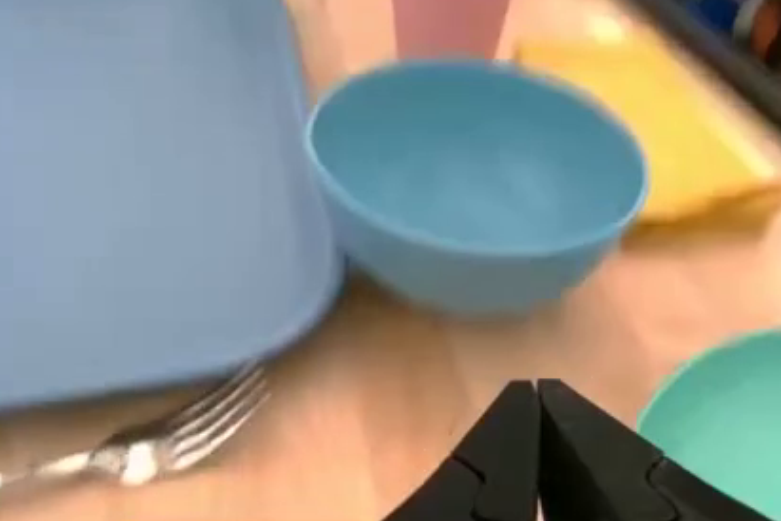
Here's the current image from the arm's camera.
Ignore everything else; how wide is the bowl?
13.6 centimeters.
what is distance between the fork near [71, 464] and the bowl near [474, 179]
21.8 centimeters.
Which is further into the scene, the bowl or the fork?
The bowl.
